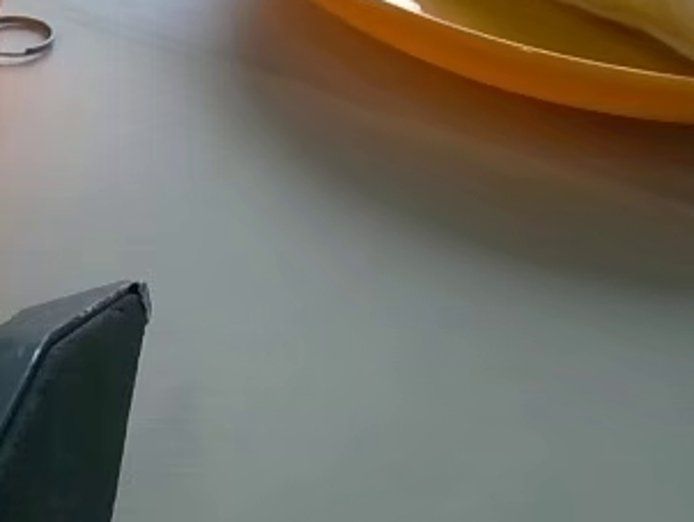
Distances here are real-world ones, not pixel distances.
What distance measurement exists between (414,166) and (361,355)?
58mm

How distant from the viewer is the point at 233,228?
0.594ft

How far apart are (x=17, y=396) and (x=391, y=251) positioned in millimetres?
114

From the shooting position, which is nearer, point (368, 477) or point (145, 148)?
point (368, 477)

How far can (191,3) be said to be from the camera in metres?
0.252

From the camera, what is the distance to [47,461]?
73 millimetres

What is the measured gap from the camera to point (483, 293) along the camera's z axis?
17.2 cm

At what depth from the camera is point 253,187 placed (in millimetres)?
191

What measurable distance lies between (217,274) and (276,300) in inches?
0.51

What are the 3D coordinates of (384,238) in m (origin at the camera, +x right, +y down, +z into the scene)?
(0.008, -0.005, 0.182)

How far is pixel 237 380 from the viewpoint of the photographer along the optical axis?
5.94 inches

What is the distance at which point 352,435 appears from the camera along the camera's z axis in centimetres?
14.4

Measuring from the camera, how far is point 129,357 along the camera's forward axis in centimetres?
9.7

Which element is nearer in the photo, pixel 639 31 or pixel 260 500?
pixel 260 500

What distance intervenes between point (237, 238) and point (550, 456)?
7.3cm

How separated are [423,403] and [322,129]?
81mm

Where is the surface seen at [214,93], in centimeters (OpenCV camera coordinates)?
(-3.1, -4.0, 21.7)

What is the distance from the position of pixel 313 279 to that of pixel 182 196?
0.036 meters

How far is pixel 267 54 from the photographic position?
0.764 feet

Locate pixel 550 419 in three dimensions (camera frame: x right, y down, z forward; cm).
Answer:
(3.4, 2.6, 15.0)

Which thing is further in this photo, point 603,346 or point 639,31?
point 639,31
